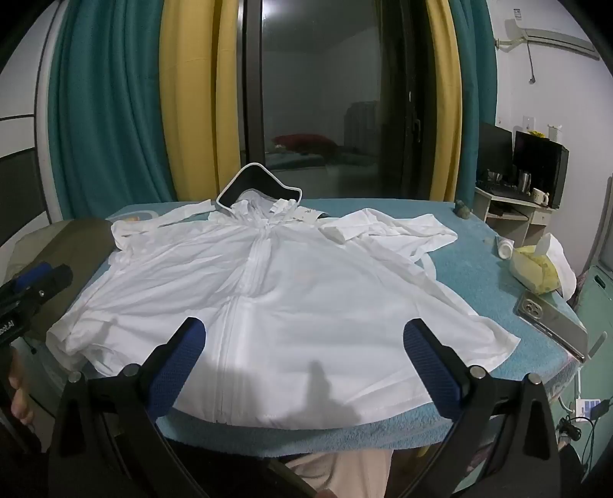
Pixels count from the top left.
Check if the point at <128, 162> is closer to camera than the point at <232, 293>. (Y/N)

N

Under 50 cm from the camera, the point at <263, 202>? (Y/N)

N

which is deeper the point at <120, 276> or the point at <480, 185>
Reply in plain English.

The farther one is the point at <480, 185>.

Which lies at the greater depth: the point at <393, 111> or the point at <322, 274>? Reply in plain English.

It's the point at <393, 111>.

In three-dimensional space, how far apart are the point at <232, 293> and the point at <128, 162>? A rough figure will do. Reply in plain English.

roughly 71 cm

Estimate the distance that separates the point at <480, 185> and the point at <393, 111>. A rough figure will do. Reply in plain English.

Looks like 63 cm.

